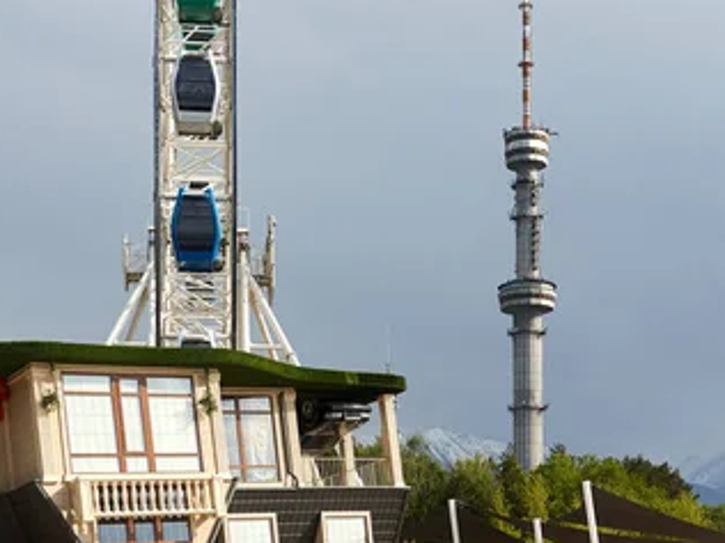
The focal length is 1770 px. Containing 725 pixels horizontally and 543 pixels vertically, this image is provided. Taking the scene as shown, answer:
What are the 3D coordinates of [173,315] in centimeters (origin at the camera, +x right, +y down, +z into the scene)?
(-636, 146, 5967)

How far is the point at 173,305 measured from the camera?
59627mm

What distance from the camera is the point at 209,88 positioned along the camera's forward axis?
58.8m

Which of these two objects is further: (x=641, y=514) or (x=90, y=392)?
(x=641, y=514)

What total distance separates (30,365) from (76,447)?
1.83m

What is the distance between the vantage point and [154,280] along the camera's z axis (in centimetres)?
6020

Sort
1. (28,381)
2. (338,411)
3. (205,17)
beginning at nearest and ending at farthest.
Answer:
(28,381)
(338,411)
(205,17)

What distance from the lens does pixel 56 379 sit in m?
34.2

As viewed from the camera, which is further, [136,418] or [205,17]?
[205,17]

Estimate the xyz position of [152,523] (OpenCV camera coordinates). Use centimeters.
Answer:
(-415, 498, 3525)

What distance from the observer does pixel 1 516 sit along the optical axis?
35.5 meters

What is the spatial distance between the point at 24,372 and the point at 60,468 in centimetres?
204

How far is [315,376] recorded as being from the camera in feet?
127

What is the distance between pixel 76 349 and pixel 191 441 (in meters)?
3.26

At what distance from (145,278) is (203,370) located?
971 inches

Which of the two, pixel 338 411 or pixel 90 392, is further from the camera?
pixel 338 411

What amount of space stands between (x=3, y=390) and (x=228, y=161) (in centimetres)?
2467

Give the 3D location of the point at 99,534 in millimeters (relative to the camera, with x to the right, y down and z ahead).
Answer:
(-5071, 5090, 34445)

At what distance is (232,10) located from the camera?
59511 mm

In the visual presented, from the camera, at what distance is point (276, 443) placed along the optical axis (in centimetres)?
3847

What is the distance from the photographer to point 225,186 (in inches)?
2339

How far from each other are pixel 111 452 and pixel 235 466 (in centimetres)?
354

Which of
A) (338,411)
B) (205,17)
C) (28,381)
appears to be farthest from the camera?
(205,17)
